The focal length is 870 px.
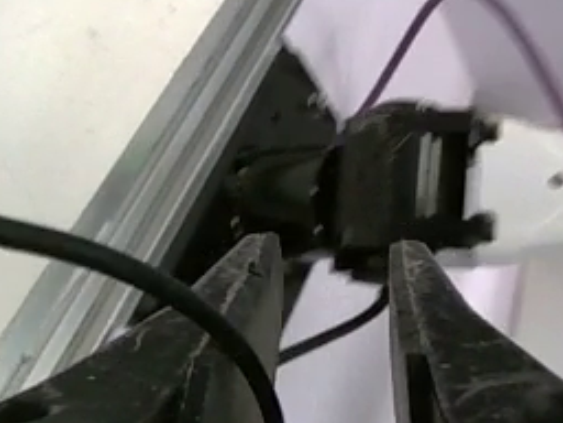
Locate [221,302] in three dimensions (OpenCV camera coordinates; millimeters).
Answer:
(-7, 11, 111)

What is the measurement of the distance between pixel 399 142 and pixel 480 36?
35.9 cm

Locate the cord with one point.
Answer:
[9, 232]

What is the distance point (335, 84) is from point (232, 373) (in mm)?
486

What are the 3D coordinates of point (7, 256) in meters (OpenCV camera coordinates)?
(-0.112, 0.018, 0.370)

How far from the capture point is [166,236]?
445 mm

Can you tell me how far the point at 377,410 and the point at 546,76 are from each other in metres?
0.314

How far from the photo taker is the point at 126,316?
424 millimetres

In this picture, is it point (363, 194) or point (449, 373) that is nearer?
point (449, 373)

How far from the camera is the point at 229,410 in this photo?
103 millimetres

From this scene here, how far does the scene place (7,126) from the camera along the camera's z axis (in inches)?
14.61

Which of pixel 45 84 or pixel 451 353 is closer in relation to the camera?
pixel 451 353

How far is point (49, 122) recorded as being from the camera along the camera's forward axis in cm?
38.8

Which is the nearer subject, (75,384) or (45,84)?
(75,384)

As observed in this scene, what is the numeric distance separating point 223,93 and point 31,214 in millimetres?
158

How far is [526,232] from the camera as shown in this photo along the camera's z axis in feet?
1.255

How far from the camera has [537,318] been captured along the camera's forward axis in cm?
81.1

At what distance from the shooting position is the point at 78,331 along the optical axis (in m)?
0.414
